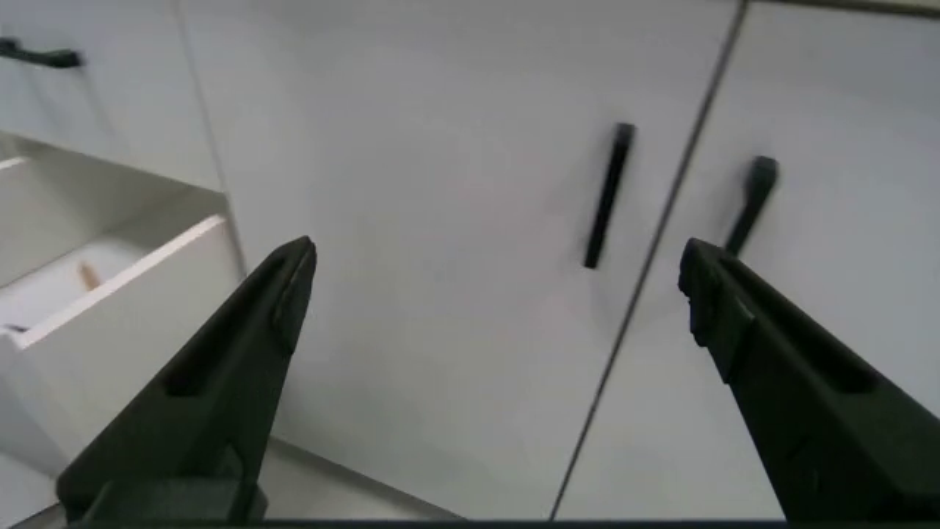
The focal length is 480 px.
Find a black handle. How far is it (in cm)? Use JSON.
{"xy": [624, 130], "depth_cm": 28.7}
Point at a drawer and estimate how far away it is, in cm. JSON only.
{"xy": [112, 109], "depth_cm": 46.7}
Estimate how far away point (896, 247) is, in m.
0.279
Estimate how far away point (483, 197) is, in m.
0.364
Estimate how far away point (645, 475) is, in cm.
48.5
